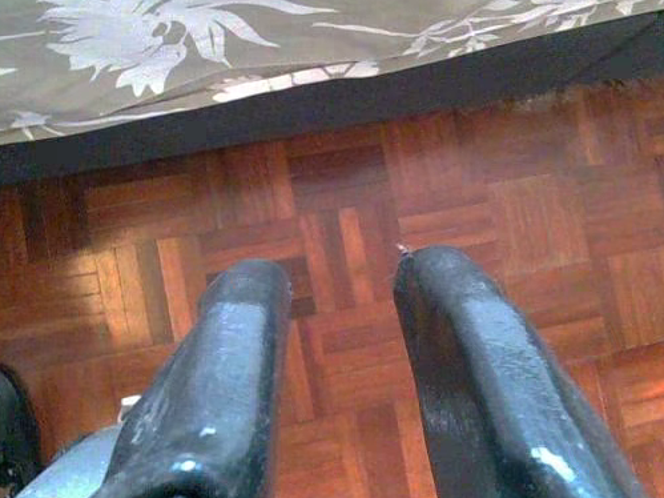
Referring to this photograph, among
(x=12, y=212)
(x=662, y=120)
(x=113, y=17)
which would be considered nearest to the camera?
(x=113, y=17)

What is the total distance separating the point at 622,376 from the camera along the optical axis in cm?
75.8

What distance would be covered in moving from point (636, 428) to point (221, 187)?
678mm

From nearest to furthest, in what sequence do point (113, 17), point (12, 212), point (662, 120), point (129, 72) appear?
point (113, 17), point (129, 72), point (12, 212), point (662, 120)

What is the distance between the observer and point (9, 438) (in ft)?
2.058

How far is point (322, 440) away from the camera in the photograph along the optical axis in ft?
2.322

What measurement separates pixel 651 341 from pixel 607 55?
40.6 centimetres

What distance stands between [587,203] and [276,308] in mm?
772

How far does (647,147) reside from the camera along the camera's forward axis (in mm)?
765

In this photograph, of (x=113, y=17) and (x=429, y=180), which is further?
(x=429, y=180)

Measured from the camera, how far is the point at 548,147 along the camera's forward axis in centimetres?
74.6

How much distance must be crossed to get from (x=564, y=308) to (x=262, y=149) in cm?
47.4

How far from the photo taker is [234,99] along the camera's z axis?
0.534m

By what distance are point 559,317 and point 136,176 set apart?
606 mm

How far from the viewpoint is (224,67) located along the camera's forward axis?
43.9 cm

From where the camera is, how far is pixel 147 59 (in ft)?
1.310

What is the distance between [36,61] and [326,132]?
391 mm

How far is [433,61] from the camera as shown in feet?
1.834

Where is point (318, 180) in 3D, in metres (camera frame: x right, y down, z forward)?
(-0.020, -0.091, 0.705)

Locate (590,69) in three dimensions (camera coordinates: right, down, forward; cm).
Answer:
(33.8, -23.6, 69.1)

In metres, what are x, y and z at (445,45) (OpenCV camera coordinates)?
(0.104, -0.189, 0.489)

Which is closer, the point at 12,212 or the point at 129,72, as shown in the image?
the point at 129,72
